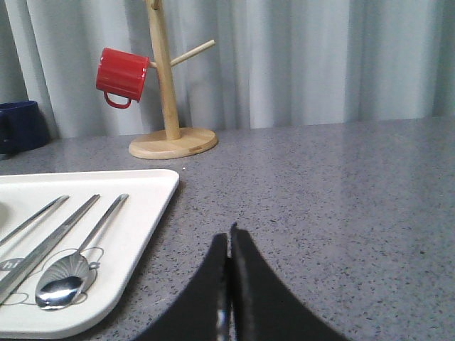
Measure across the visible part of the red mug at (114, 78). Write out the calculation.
True size ≈ 6.5 cm
Edges: (98, 74), (143, 85)
Size in pixels = sqrt((143 - 98)^2 + (85 - 74)^2) = 46 px
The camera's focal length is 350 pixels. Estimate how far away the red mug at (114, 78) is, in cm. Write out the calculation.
Distance from the camera = focal length * true size / size in pixels = 350 * 6.5 / 46 = 49.5 cm
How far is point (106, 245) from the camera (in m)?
0.32
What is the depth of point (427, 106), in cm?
64.3
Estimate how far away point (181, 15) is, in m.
0.62
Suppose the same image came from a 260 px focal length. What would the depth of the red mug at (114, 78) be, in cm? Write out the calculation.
Distance from the camera = focal length * true size / size in pixels = 260 * 6.5 / 46 = 36.7 cm
